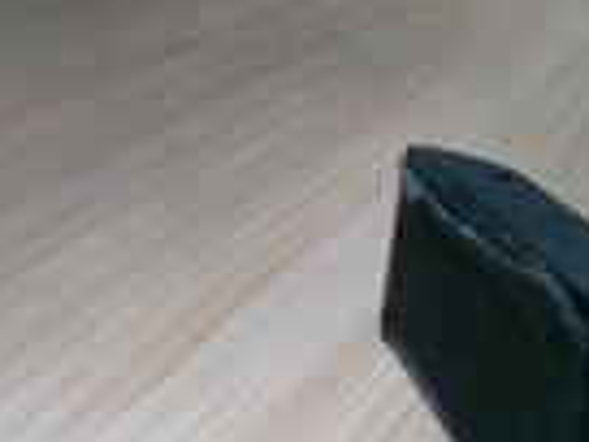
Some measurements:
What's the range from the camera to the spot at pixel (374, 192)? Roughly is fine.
13 inches.
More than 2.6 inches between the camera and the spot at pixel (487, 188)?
Yes.
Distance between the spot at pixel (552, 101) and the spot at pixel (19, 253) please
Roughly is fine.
12 inches.
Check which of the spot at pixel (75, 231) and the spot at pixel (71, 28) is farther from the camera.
The spot at pixel (71, 28).
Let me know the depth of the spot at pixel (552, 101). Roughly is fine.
18 inches.
